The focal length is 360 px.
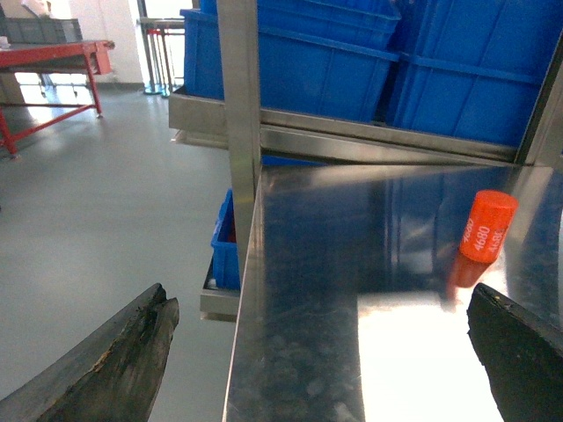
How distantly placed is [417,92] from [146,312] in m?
0.795

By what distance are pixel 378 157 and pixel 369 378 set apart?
52.6 cm

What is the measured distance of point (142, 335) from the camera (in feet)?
0.272

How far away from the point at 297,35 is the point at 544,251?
1.961ft

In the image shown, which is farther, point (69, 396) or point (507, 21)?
point (507, 21)

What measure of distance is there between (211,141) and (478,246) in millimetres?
551

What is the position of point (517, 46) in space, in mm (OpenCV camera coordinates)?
(462, -346, 705)

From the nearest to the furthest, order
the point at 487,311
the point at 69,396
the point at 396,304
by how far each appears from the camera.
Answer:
the point at 69,396
the point at 487,311
the point at 396,304

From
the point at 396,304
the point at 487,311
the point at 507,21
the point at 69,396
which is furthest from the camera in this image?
the point at 507,21

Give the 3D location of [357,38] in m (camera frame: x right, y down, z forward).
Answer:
(0.149, -0.385, 0.752)

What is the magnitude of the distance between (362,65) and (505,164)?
0.375 meters

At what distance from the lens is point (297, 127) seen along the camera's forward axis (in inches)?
29.46

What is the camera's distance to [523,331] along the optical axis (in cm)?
8.0

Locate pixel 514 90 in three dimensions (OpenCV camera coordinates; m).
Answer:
(0.482, -0.271, 0.746)

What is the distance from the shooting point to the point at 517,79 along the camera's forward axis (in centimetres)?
72.6

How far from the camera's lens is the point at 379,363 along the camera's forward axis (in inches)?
12.51

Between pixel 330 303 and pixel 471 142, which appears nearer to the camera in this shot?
pixel 330 303

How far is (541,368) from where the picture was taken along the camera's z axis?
0.075 metres

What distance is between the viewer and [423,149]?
77.4 centimetres

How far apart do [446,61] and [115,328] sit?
2.655 ft

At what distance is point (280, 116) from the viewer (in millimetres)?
742

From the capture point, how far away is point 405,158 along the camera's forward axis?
746 mm
